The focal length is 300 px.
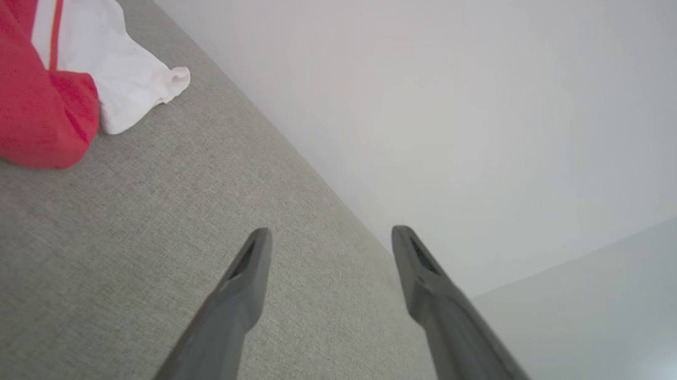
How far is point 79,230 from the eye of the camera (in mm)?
159

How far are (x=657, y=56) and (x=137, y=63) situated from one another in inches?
30.63

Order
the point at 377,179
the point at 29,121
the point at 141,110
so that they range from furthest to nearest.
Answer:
the point at 377,179 → the point at 141,110 → the point at 29,121

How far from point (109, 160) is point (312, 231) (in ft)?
0.637

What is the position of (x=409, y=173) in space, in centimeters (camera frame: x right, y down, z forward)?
(14.8, -3.5, 64.3)

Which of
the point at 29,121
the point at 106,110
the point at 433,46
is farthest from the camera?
the point at 433,46

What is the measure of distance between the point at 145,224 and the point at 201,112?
0.148 m

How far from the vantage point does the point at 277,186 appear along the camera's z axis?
327 millimetres

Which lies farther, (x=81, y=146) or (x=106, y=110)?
(x=106, y=110)

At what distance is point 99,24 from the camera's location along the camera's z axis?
0.214 m

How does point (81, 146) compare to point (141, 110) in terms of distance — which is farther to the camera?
point (141, 110)

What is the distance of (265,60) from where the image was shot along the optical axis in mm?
534

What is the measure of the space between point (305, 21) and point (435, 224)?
0.502 metres

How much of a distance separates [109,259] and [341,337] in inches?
7.68

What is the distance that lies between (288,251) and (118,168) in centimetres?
14.8

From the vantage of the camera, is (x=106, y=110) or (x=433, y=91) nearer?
(x=106, y=110)

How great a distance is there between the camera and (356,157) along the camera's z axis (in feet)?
2.057

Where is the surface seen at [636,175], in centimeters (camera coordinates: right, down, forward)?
(62.7, -3.1, 62.7)

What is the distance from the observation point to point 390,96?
55.8 centimetres

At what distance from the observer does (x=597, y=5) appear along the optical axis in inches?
18.50

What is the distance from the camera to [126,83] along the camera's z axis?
22.2 cm

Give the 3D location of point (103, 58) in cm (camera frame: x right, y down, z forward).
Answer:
(-16.8, -9.5, 20.9)

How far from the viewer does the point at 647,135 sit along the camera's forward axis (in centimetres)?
58.0
